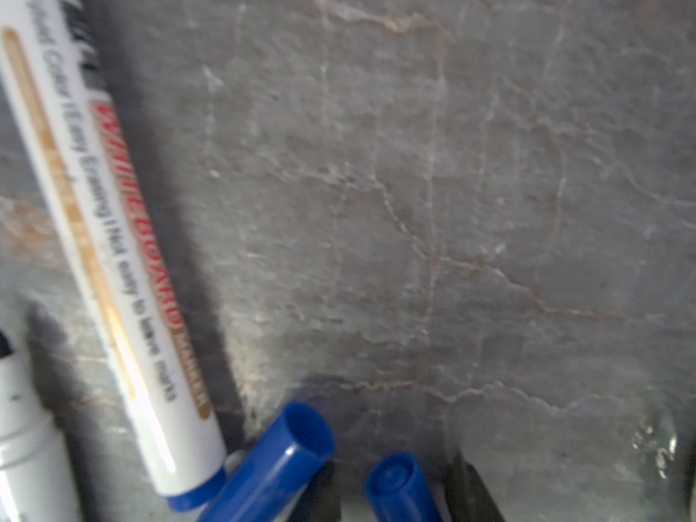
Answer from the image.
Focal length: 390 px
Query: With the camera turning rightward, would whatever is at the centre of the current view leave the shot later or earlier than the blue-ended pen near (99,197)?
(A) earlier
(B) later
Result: (B)
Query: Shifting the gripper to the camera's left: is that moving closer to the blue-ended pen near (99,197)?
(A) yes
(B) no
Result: (A)
